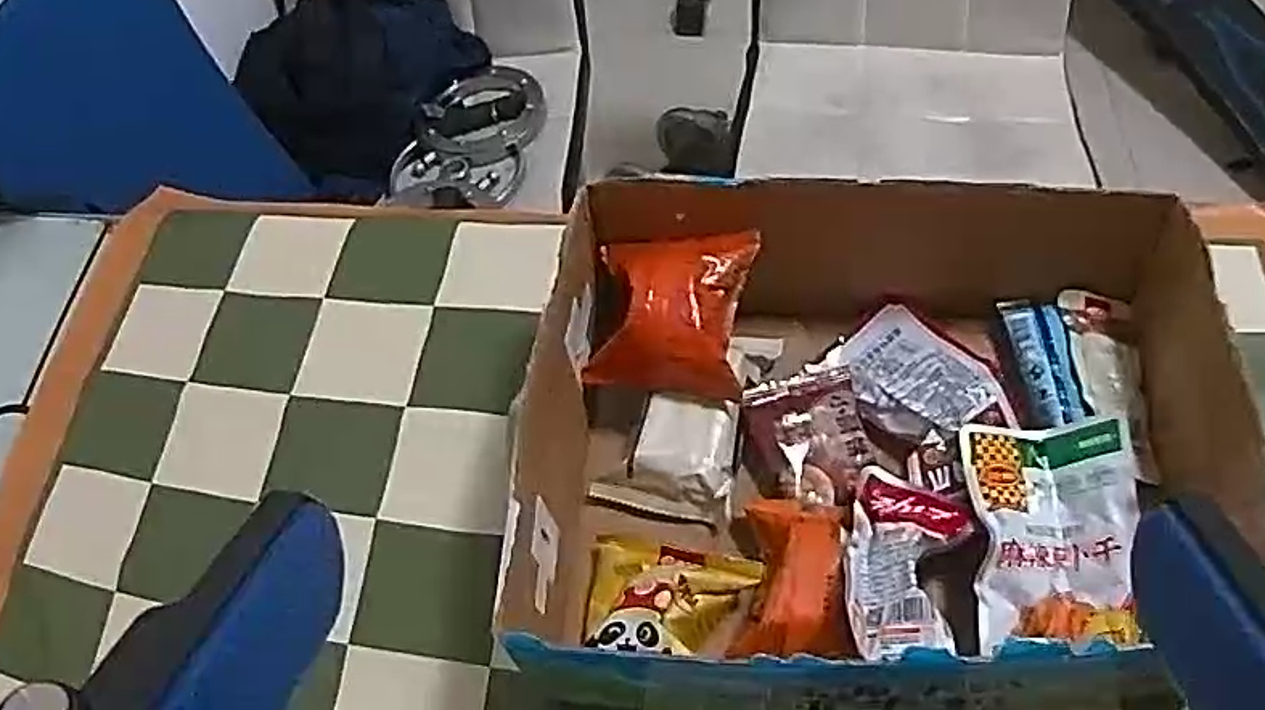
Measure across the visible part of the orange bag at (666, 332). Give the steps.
True size ~ 8.2 cm
Opposite edges: (658, 394), (680, 238)
Apparent size = sqrt((680 - 658)**2 + (394 - 238)**2) = 158 px
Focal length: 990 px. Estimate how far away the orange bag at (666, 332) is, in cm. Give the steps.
Distance from the camera = focal length * true size / apparent size = 990 * 8.2 / 158 = 51.4 cm
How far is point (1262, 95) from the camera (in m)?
1.607
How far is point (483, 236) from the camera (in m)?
0.635
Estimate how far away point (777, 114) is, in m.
1.140
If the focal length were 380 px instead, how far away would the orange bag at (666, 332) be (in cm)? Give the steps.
Distance from the camera = focal length * true size / apparent size = 380 * 8.2 / 158 = 19.7 cm
